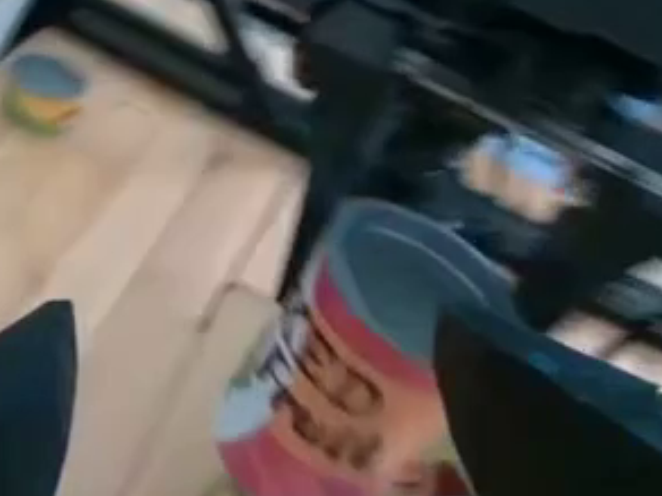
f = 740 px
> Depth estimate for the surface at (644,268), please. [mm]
219 millimeters
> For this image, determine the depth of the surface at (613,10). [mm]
173 millimeters
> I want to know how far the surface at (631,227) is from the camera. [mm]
214 millimeters
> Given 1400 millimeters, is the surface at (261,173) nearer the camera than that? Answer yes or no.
yes
